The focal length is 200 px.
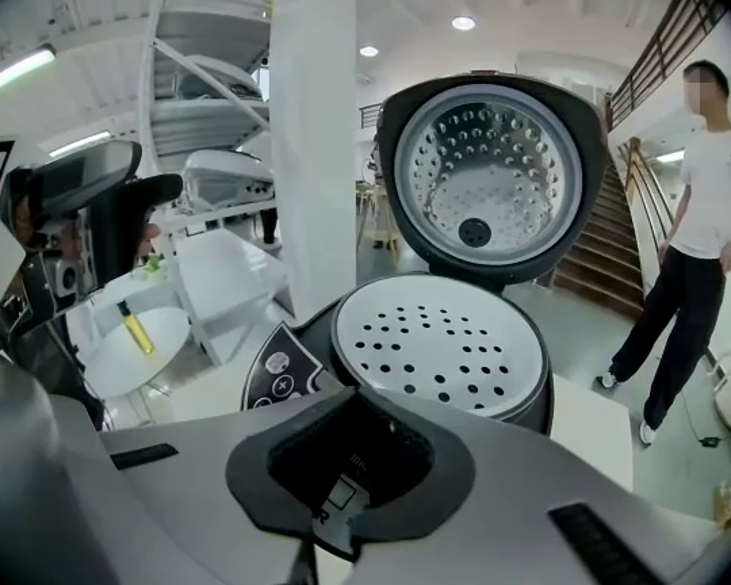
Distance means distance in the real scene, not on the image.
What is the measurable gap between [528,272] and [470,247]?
9.6 centimetres

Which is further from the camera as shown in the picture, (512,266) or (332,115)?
(332,115)

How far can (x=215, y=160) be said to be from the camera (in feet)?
1.891

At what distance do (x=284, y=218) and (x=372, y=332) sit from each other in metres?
0.669

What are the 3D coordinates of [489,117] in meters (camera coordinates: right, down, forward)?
(0.158, -0.220, 0.187)

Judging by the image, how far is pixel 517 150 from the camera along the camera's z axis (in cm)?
19.4

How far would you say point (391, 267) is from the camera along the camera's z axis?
225.6 cm

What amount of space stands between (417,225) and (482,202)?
0.343 ft

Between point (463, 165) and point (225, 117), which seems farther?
point (225, 117)

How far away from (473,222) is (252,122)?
3.942 feet

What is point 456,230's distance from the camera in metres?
0.298

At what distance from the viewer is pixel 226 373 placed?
363mm

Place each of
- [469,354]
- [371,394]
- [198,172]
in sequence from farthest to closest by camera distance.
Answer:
1. [198,172]
2. [469,354]
3. [371,394]

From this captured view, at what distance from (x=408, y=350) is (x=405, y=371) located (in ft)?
0.111

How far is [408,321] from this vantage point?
28.6 cm

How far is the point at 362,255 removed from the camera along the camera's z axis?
250.2 centimetres

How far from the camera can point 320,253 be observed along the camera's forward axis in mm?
780

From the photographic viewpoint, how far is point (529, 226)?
234 mm

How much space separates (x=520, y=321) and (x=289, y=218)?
29.98 inches

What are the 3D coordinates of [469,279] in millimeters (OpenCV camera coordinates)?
(169, -21, 314)

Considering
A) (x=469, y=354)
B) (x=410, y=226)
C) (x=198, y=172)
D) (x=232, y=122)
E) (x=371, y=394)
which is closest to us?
(x=371, y=394)

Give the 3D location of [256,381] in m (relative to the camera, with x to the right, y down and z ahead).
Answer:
(-0.079, 0.065, 0.131)

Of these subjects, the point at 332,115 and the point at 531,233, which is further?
the point at 332,115
